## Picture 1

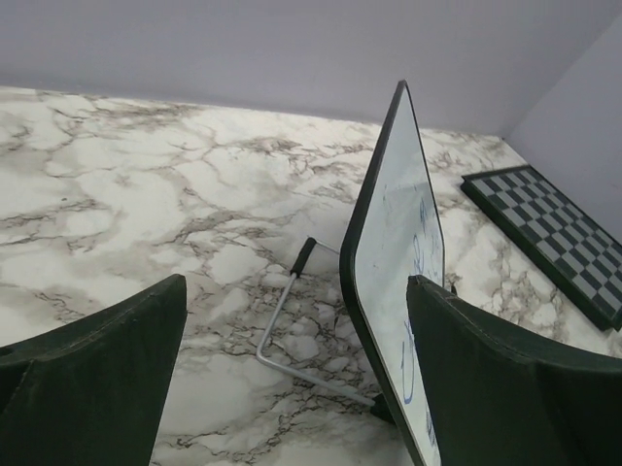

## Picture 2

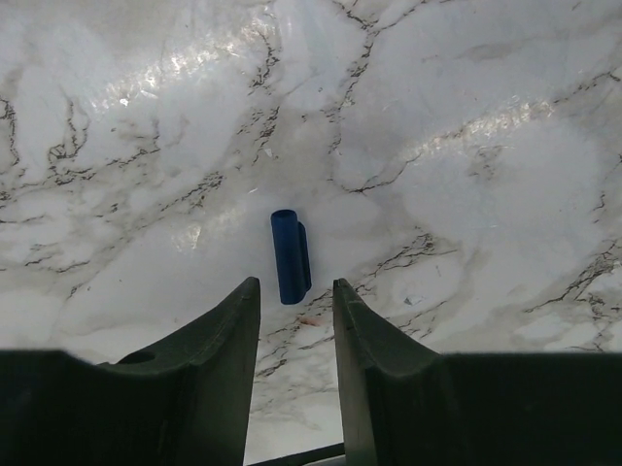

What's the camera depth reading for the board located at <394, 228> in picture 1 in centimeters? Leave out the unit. 24.0
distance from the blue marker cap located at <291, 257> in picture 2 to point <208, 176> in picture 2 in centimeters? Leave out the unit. 4.8
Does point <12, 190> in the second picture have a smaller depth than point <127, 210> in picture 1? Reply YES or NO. YES
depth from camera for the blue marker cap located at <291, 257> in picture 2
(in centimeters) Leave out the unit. 16.2
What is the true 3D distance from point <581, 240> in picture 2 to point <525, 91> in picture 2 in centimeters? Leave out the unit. 7.5
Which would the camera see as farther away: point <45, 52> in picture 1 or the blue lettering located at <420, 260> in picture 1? point <45, 52> in picture 1
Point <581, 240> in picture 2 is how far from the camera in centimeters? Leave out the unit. 17.0
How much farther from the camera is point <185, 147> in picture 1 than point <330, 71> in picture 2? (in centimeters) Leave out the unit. 28.9
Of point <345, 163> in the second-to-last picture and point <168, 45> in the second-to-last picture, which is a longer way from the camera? point <345, 163> in the second-to-last picture
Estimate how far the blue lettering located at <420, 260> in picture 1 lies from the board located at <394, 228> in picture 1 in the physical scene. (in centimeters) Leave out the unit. 8.1
